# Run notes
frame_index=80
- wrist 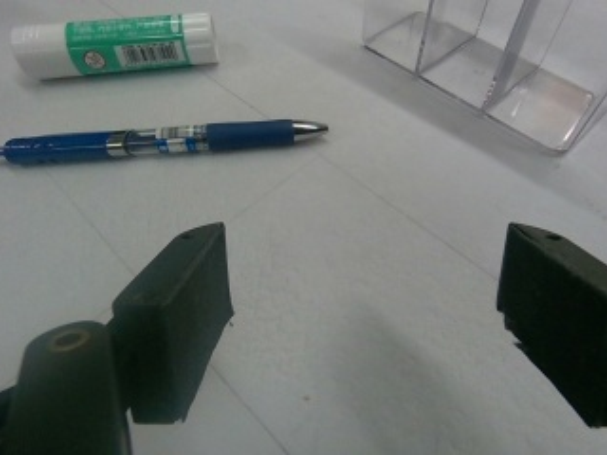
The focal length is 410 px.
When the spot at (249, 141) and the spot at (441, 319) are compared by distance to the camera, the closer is the spot at (441, 319).
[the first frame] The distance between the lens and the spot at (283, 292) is 6.1in.
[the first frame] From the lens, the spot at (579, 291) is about 2.8in away.
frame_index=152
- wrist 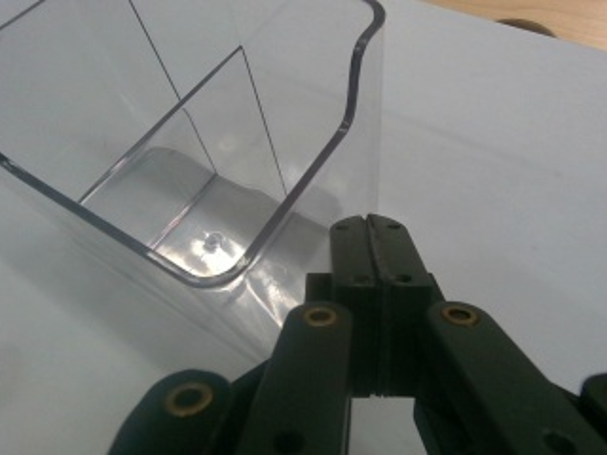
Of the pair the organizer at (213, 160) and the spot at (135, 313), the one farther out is the organizer at (213, 160).
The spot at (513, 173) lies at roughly 6.8in from the camera.
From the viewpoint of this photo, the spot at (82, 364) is 6.2in away.
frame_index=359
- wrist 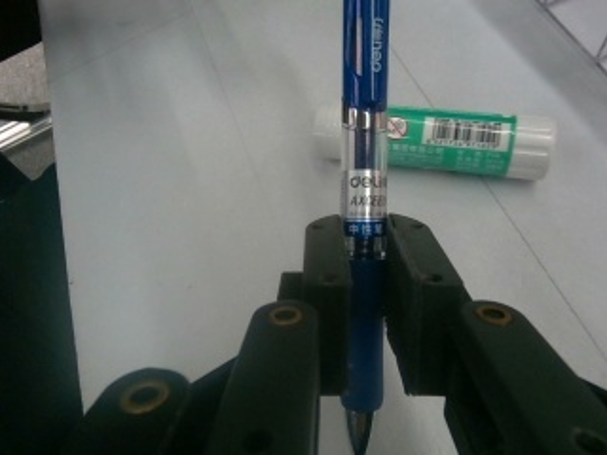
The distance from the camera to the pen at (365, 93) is 3.3in.
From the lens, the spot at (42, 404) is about 11.3in away.
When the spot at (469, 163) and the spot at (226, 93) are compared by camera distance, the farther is the spot at (226, 93).
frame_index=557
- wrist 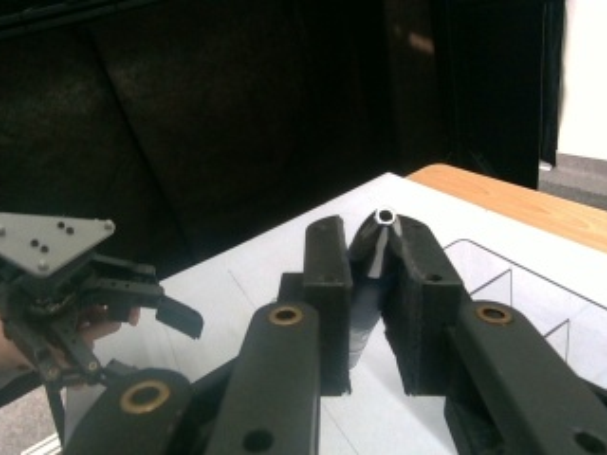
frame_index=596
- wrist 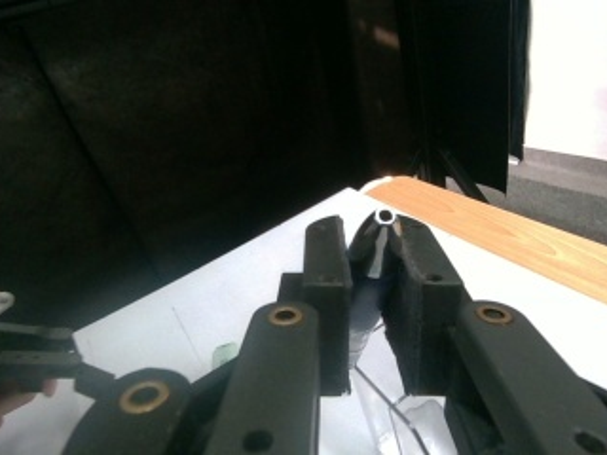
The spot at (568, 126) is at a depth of 59.7in.
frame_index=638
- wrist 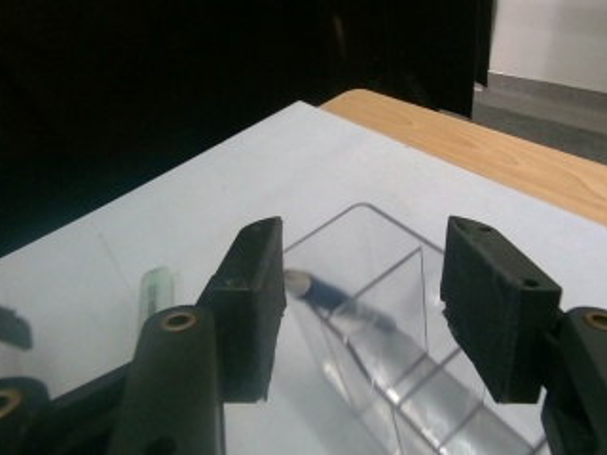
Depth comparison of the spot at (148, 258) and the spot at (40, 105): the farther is the spot at (40, 105).
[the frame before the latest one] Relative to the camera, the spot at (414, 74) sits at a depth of 54.5in.
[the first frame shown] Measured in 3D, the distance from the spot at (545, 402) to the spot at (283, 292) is 3.8in.
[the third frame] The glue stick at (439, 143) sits 6.4in from the camera.
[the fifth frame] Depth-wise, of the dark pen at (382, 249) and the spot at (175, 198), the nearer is the dark pen at (382, 249).
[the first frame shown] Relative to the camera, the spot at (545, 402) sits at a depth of 5.1in.
